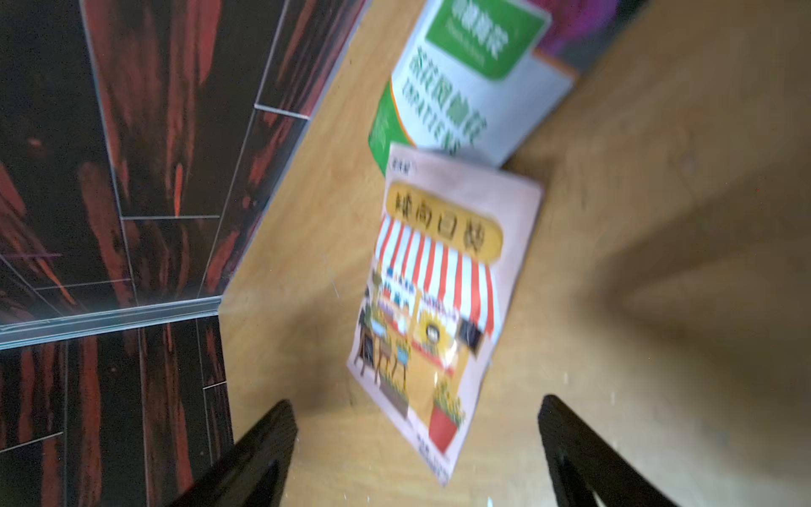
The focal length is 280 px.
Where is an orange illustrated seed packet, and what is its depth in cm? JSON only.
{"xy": [438, 298], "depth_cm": 16.5}
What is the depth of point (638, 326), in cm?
10.2
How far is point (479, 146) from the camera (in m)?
0.14
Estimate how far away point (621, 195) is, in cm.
10.4
